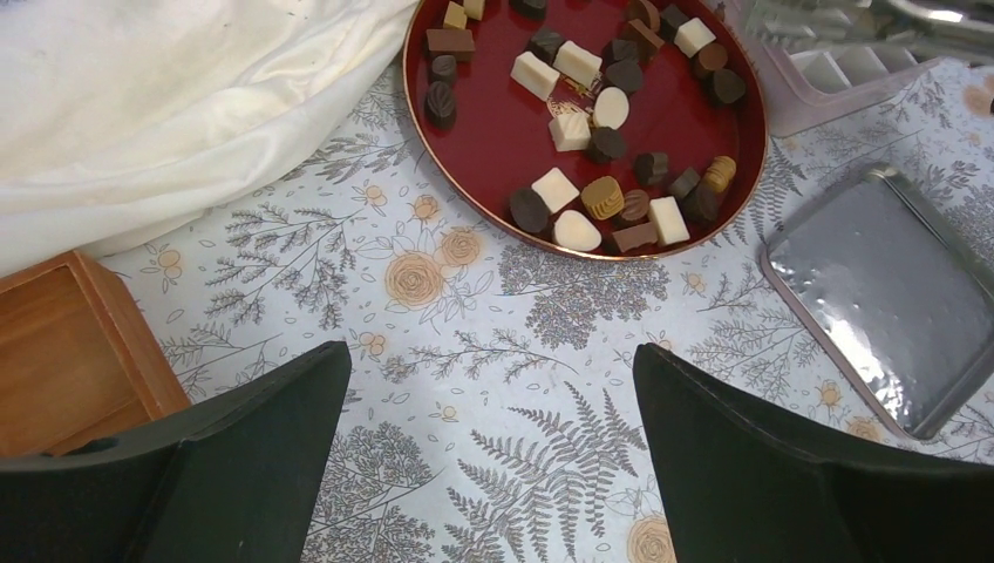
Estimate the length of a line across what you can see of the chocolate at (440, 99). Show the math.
Physical size ≈ 3.6 cm
Edge pixels: (440, 81), (440, 128)
Size in the image = 128 − 81 = 47 px
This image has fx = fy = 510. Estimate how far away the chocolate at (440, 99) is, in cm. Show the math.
Depth = focal length × physical size ÷ size in the image = 510 × 3.6 ÷ 47 = 39.1 cm
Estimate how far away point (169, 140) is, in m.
0.30
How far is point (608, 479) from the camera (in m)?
0.33
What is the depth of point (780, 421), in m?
0.09
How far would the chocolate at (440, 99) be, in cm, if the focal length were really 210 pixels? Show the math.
Depth = focal length × physical size ÷ size in the image = 210 × 3.6 ÷ 47 = 16.1 cm
